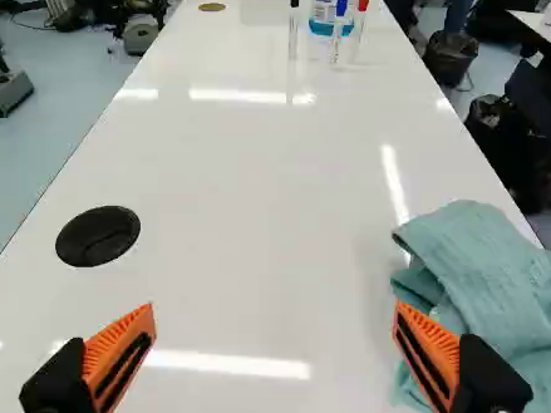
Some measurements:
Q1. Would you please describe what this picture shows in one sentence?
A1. Two orange and black gripper fingers are over a long, shiny white table with a crumpled teal cloth on the right, a round black fitting on the left, and some markers at the far end.

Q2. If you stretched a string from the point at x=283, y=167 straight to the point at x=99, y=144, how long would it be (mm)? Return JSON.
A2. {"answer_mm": 277}

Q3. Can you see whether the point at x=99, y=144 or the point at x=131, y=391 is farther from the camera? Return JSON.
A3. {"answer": "point at x=99, y=144"}

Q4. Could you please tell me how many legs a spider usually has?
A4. A spider has eight legs.

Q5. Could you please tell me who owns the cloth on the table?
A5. Sorry, the photo can't tell me that.

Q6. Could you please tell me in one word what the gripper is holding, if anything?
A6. Nothing

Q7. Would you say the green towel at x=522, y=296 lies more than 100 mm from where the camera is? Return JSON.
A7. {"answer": true}

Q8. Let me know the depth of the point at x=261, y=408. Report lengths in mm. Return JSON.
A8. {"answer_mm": 213}

